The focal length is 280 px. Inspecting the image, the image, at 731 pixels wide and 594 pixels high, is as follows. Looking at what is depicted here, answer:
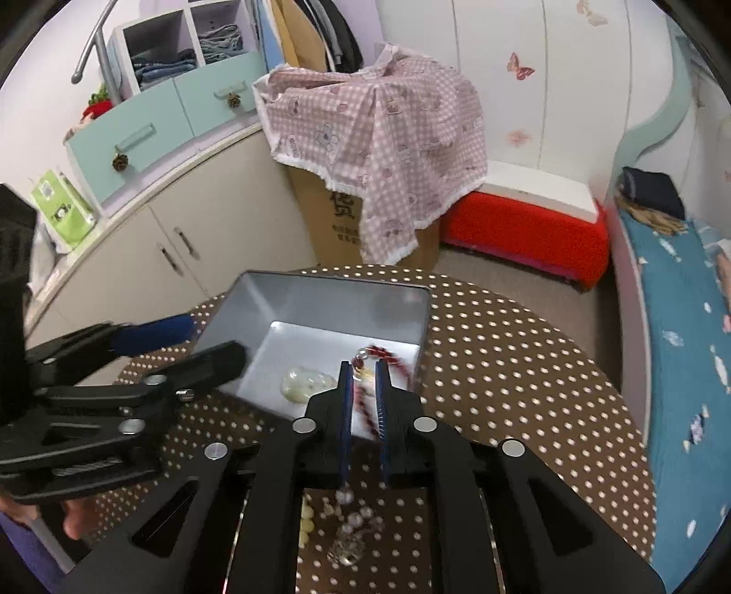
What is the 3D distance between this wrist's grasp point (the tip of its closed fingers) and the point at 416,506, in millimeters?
95

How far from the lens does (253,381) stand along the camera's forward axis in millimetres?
219

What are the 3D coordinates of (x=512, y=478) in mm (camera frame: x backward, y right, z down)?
(-48, 35, 39)

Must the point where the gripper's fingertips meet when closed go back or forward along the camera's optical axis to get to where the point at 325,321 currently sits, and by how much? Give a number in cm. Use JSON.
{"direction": "forward", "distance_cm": 9.9}

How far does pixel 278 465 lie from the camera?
57 mm

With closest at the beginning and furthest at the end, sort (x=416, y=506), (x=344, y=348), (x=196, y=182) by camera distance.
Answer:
(x=416, y=506), (x=344, y=348), (x=196, y=182)

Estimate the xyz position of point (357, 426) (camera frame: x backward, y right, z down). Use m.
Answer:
(-0.181, -0.001, 0.083)

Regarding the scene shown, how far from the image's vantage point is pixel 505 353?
0.647ft

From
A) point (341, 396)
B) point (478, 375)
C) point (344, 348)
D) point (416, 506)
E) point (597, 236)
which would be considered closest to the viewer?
point (341, 396)

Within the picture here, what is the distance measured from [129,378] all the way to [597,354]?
1.36 metres

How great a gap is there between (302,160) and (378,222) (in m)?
0.35

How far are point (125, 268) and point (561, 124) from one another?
5.599 feet

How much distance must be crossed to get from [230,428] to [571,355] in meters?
0.28

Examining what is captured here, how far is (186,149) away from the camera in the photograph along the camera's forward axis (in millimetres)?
686

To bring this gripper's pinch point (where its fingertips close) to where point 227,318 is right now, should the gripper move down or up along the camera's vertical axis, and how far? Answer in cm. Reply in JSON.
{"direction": "up", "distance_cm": 2.6}

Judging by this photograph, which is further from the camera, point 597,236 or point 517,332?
point 597,236

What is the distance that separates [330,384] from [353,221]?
84.0cm

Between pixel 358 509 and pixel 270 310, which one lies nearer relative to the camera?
pixel 358 509

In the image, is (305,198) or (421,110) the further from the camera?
(305,198)

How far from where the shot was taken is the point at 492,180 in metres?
1.00

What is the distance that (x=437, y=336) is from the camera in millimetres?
220

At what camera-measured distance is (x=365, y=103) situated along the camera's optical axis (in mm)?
574

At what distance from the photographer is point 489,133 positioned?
107.1 cm

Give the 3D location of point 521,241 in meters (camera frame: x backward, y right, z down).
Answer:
(-1.045, 0.691, -0.269)

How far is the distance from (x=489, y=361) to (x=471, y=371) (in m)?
0.02

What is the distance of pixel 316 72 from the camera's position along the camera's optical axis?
2.447ft

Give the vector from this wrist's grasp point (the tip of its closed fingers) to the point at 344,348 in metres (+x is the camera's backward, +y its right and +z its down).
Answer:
(-0.095, -0.014, -0.002)
